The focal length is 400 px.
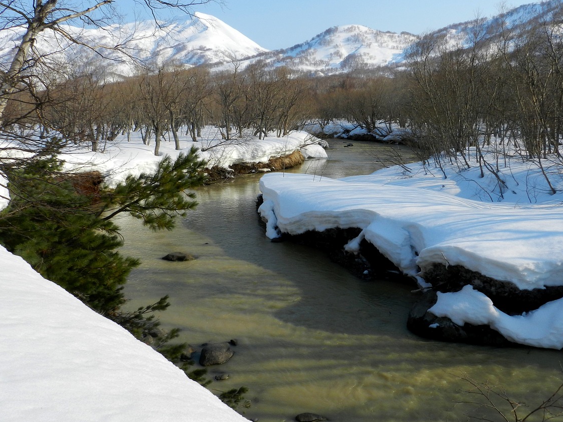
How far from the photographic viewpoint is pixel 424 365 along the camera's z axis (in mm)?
5060

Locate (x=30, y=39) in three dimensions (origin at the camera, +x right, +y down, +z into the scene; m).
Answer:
(-3.67, -2.51, 5.99)

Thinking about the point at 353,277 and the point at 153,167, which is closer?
the point at 353,277

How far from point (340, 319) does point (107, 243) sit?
3.66m

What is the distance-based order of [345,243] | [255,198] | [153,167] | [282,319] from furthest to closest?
[153,167] → [255,198] → [345,243] → [282,319]

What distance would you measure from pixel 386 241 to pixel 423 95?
1185 centimetres

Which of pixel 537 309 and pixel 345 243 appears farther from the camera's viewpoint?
pixel 345 243

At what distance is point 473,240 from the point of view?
6330 millimetres

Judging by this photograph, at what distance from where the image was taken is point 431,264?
6500 millimetres

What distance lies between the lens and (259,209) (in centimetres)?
1312

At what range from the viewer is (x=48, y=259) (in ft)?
15.9

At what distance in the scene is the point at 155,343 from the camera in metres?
5.61

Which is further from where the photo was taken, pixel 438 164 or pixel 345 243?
pixel 438 164

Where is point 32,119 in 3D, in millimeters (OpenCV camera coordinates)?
(-2317, -852, 3807)

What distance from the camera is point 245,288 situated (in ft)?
24.9

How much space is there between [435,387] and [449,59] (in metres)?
14.7

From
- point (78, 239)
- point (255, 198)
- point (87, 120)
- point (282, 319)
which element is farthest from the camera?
point (255, 198)

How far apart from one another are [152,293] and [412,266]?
4.84 meters

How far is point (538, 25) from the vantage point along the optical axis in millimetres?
15031

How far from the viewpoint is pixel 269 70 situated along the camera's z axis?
134 feet

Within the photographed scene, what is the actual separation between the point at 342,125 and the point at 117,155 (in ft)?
134

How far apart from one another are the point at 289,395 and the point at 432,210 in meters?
5.24

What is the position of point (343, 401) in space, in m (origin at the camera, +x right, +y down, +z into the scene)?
(0.69, 2.12, 4.46)
